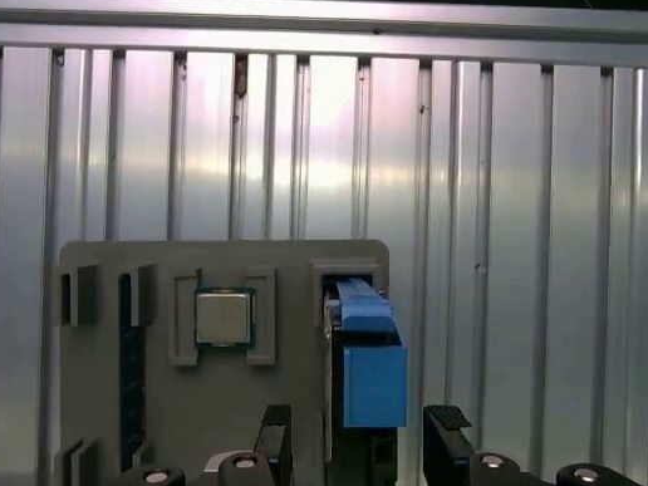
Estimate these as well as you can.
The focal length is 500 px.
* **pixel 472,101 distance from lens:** 32cm
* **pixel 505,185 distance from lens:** 32cm
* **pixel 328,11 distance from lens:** 32cm
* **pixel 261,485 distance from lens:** 11cm
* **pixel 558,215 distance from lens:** 32cm
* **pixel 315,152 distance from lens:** 32cm
